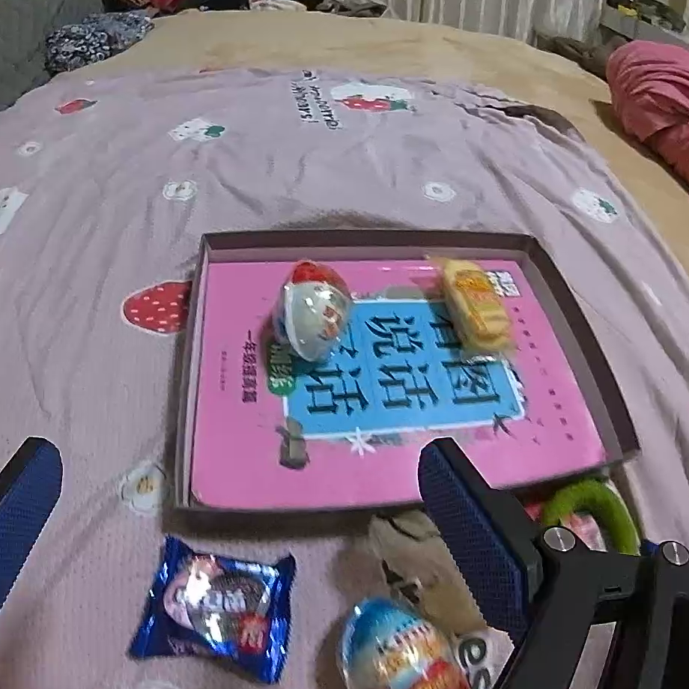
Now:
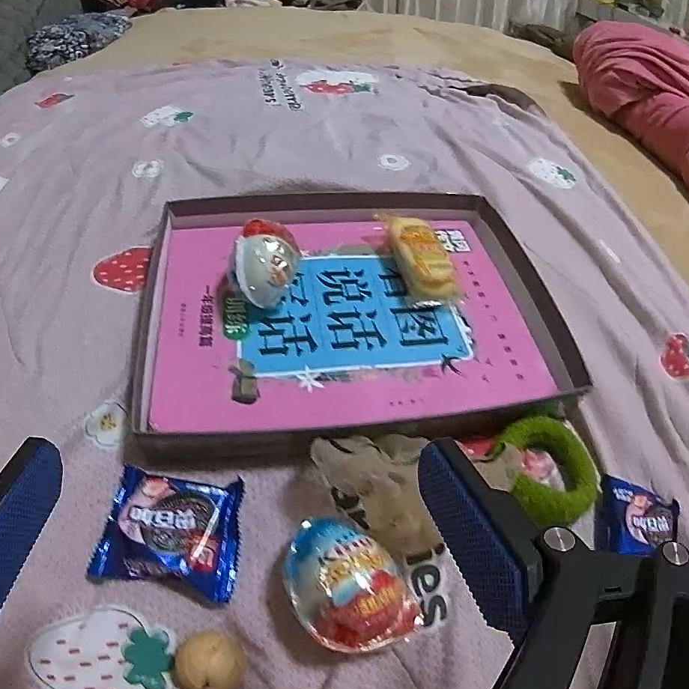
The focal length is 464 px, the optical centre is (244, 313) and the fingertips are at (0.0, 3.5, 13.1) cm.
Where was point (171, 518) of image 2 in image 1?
[219, 600]
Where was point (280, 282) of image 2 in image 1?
[332, 335]
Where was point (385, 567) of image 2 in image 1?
[442, 653]
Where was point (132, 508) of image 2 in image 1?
[177, 589]
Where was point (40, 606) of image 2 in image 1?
[80, 684]
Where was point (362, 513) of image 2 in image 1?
[413, 587]
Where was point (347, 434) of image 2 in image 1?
[403, 509]
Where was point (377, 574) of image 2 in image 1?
[435, 662]
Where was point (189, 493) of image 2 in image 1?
[238, 572]
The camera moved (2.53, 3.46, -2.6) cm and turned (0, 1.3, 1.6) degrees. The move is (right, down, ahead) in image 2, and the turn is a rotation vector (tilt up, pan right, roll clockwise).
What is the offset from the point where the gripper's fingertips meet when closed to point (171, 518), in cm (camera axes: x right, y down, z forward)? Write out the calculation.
In image 1: (219, 600)
Lens distortion: too large to triangulate
Estimated depth ≈ 22.2 cm
Right of the camera ≈ -3.8 cm
Down from the camera ≈ 10.7 cm
From the fingertips = (right, down, depth) - fingertips = (-3.8, 10.7, 22.2) - (0.0, 3.5, 13.1) = (-3.8, 7.2, 9.1) cm
Between the fingers? no
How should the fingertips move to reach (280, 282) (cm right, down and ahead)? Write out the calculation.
In image 1: (332, 335)
Lens distortion: small
With the camera's turn undone = (332, 335) rotated by (0, -1.3, -1.6) degrees = (322, 333)
Parallax in y = 333 - 282 = 51 px
Pixels from centre = 333 - 313 = 20 px
Depth = (focal length × move down - pixels from centre × move ahead) / parallax = (464 × 3.46 - 20 × (-2.6)) / 51 = (1605.44 - (-52)) / 51 = 1657.44 / 51 = 32.5 cm
Right of the camera = (x - centre x) × depth / focal length = (280 - 244) × 32.5 / 464 = 2.5 cm
Down from the camera = (y - centre y) × depth / focal length = (282 - 313) × 32.5 / 464 = -2.2 cm
From the fingertips = (right, down, depth) - fingertips = (2.5, -2.2, 32.5) - (0.0, 3.5, 13.1) = (2.5, -5.7, 19.4) cm
Between the fingers? no
